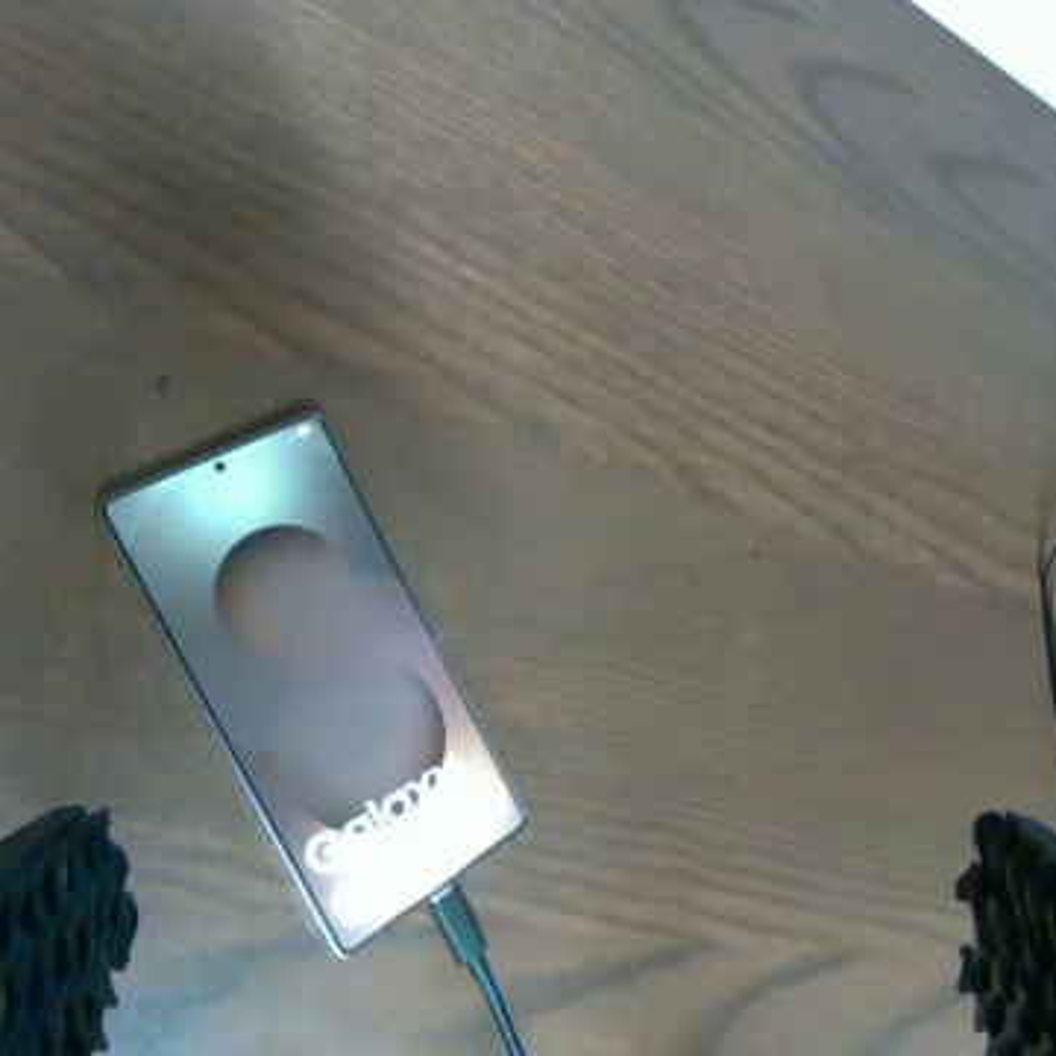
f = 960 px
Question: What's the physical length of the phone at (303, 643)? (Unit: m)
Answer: Around 0.161 metres

